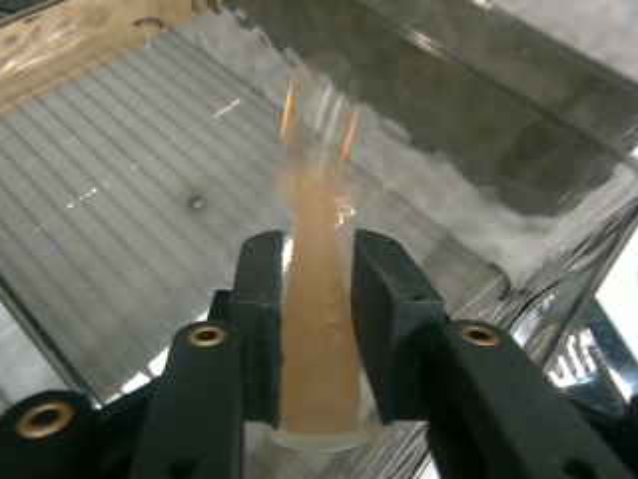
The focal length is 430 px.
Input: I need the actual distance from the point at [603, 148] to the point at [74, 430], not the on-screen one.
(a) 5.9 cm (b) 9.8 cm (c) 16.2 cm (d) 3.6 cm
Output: c
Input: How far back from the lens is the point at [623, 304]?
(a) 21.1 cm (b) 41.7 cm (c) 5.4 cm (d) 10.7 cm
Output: a
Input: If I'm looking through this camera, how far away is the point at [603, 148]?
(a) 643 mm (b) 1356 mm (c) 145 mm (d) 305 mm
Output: c
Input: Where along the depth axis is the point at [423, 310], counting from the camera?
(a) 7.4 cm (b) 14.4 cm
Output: a
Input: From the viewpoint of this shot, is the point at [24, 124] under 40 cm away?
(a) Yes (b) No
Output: a
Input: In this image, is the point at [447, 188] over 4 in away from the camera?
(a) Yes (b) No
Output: a
